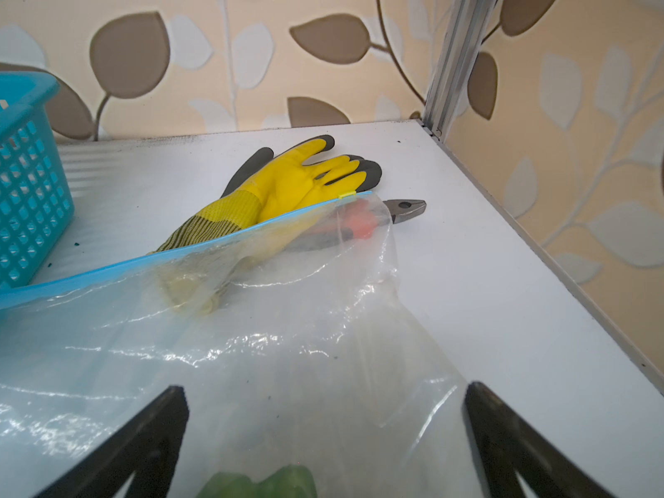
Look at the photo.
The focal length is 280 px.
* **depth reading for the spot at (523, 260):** 28 cm
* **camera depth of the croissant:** croissant not found
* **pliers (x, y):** (405, 208)
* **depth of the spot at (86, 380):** 17 cm
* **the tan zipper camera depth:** not in frame
